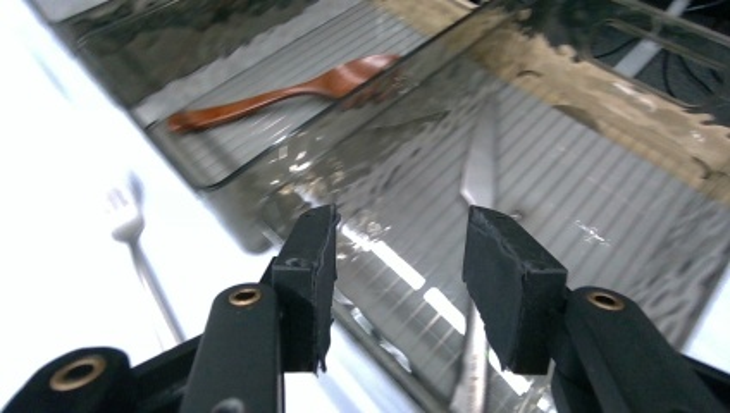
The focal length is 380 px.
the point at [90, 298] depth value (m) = 0.222
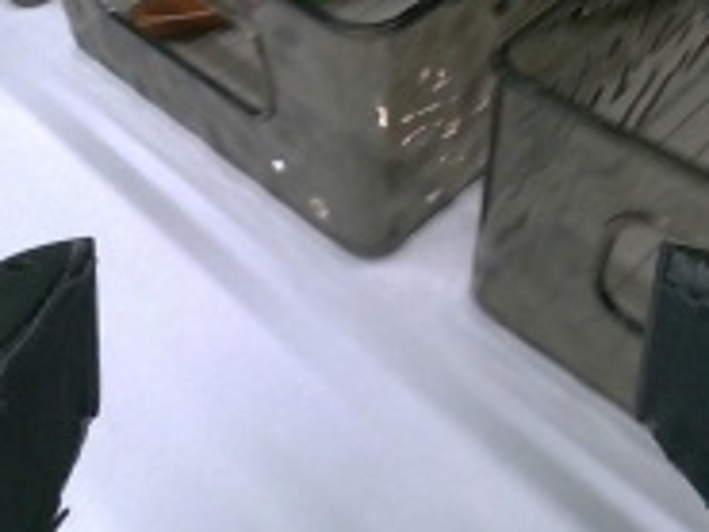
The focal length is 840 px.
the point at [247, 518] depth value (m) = 0.184
